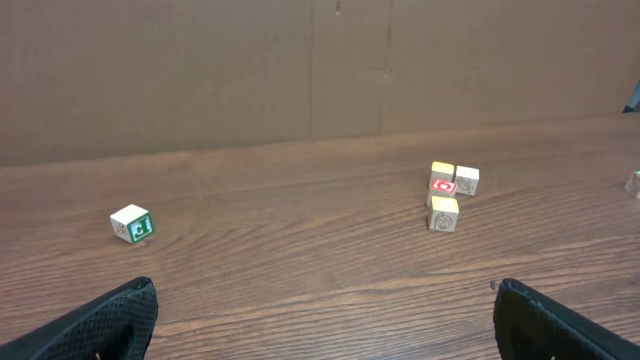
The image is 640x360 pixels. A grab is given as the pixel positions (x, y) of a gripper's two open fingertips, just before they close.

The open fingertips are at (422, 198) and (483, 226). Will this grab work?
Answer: No

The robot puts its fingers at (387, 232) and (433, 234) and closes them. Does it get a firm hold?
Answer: No

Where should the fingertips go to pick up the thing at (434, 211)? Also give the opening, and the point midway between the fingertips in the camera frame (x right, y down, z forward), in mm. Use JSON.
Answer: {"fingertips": [[418, 217], [462, 222]], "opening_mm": 53, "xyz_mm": [147, 48, 400]}

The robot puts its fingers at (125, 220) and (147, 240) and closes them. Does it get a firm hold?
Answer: Yes

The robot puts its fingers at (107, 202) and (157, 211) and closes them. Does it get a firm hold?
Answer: No

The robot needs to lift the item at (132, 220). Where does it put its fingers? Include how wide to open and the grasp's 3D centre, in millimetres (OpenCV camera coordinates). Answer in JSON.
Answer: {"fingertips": [[109, 226], [161, 233]], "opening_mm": 66, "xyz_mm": [-215, 57, 373]}

